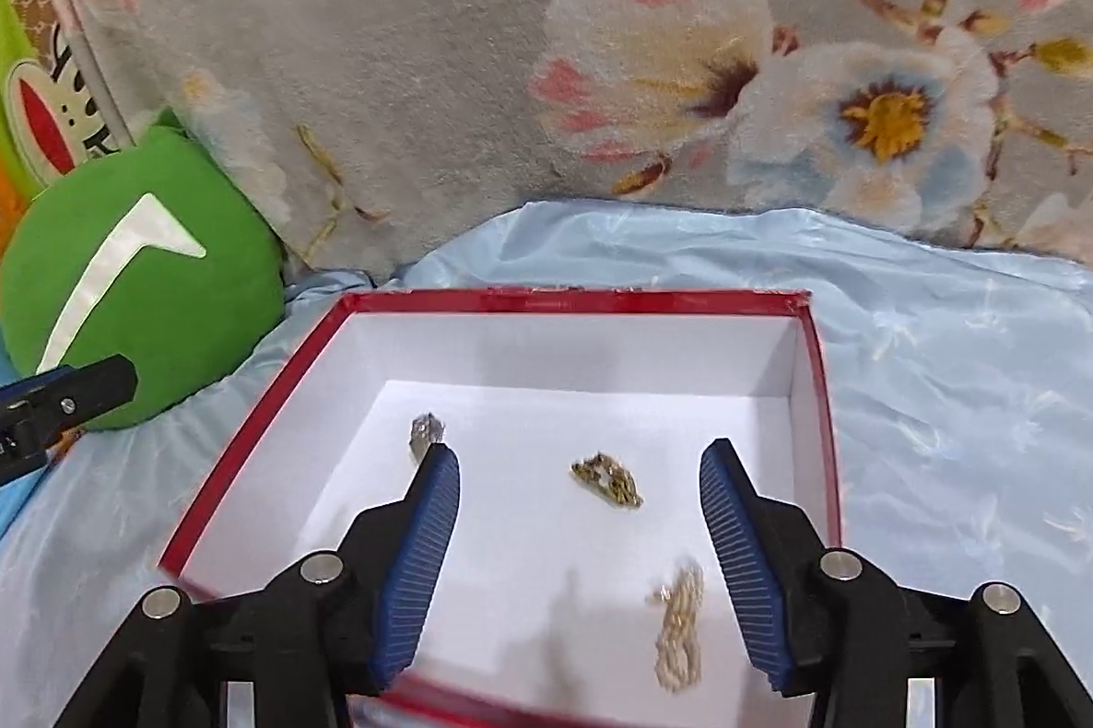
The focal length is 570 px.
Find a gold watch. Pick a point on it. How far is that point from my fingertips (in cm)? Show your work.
Where the fingertips would meet: pixel (584, 474), depth ≈ 12.9 cm
Gold watch: pixel (606, 478), depth ≈ 33.8 cm
Forward = object depth − fingertip depth = 33.8 − 12.9 = 20.9 cm
Right of the fingertips ≈ 1.5 cm
Down from the fingertips ≈ 6.2 cm
Straight-line distance = √(forward² + right² + down²) = √(20.9² + 1.5² + 6.2²) = 21.9 cm
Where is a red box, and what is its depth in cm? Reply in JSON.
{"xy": [818, 398], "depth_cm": 27.0}
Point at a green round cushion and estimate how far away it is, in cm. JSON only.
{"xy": [144, 287], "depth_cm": 44.9}
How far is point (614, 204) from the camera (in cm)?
46.4
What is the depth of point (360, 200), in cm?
50.8
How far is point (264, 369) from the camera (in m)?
0.488
